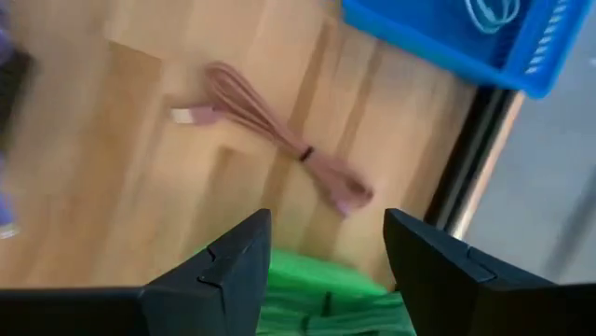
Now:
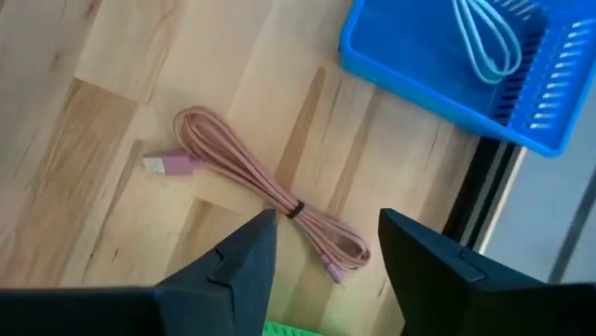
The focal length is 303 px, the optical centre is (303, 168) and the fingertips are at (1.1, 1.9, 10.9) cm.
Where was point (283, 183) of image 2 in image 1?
[294, 130]
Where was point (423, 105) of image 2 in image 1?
[422, 55]
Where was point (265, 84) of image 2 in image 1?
[276, 40]
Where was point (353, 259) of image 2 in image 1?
[359, 197]
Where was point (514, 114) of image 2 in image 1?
[509, 60]
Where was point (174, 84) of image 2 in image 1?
[196, 43]
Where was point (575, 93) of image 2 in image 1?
[563, 37]
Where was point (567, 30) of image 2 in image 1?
out of view
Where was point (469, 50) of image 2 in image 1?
[467, 2]
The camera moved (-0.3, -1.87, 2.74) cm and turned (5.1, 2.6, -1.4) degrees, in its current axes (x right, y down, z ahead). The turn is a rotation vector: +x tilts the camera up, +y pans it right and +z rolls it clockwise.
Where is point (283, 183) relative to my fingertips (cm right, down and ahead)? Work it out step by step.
In image 1: (294, 130)
Lens distortion: small
With the camera's turn undone = (294, 130) rotated by (-5.1, -2.6, 1.4) degrees = (281, 157)
Parallax in y = 157 − 183 = -26 px
Pixels from centre = 157 − 168 = -11 px
Depth = (focal length × move down − pixels from centre × move ahead) / parallax = (303 × (-1.87) − (-11) × 2.74) / (-26) = (-566.61 − (-30.14)) / (-26) = -536.47 / (-26) = 20.6 cm
Right of the camera = (x − centre x) × depth / focal length = (283 − 303) × 20.6 / 303 = -1.4 cm
Down from the camera = (y − centre y) × depth / focal length = (183 − 168) × 20.6 / 303 = 1.0 cm
From the fingertips = (right, down, depth) − fingertips = (-1.4, 1.0, 20.6) − (1.1, 1.9, 10.9) = (-2.5, -0.9, 9.7) cm
Would the fingertips close on that exact spot? no
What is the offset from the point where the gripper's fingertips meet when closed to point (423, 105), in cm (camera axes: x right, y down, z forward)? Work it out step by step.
In image 1: (422, 55)
Lens distortion: small
With the camera's turn undone = (422, 55) rotated by (-5.1, -2.6, 1.4) degrees = (406, 89)
Parallax in x = 406 − 423 = -17 px
Pixels from centre = 406 − 303 = 103 px
Depth = (focal length × move right − pixels from centre × move ahead) / parallax = (303 × (-0.3) − 103 × 2.74) / (-17) = (-90.9 − 282.22) / (-17) = -373.12 / (-17) = 21.9 cm
Right of the camera = (x − centre x) × depth / focal length = (423 − 303) × 21.9 / 303 = 8.7 cm
Down from the camera = (y − centre y) × depth / focal length = (105 − 168) × 21.9 / 303 = -4.6 cm
From the fingertips = (right, down, depth) − fingertips = (8.7, -4.6, 21.9) − (1.1, 1.9, 10.9) = (7.6, -6.5, 11.0) cm
Would the fingertips close on that exact spot? no
